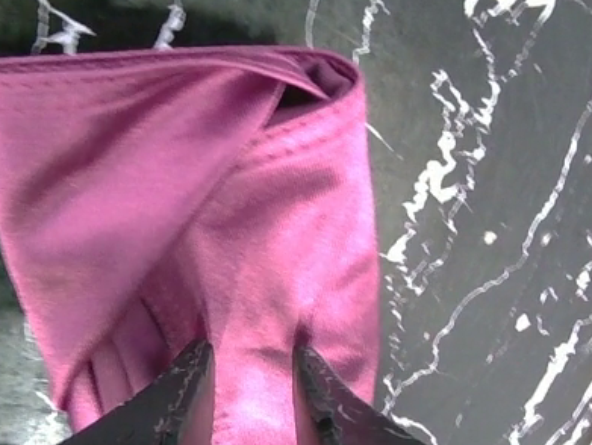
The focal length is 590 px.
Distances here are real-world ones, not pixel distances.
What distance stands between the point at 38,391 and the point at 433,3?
0.14 meters

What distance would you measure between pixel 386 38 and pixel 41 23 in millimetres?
82

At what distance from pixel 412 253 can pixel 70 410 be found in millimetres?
112

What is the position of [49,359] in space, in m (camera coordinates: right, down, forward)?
(-0.061, 0.034, 0.140)

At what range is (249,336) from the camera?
15.2 centimetres

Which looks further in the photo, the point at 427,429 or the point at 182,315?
the point at 427,429

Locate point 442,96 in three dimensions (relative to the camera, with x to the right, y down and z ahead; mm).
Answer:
(40, -35, 170)

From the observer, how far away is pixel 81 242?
131 mm

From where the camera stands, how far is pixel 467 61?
16.9 cm

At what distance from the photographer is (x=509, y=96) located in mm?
181

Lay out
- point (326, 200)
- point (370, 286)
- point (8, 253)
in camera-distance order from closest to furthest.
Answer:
point (8, 253) < point (326, 200) < point (370, 286)

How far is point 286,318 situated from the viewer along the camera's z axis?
154 mm

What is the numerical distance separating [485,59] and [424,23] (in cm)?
2.4

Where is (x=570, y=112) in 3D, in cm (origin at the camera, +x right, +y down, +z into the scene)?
(8.6, -3.4, 19.4)

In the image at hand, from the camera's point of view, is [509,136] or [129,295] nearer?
[129,295]

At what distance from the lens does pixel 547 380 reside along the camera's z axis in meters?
0.25

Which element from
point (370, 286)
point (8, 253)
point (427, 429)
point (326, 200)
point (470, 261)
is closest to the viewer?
point (8, 253)

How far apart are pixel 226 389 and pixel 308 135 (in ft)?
0.23

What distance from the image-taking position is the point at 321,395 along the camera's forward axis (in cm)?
10.5

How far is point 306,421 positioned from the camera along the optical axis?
111 millimetres

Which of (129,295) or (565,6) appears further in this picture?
(565,6)

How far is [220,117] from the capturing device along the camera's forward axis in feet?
0.43
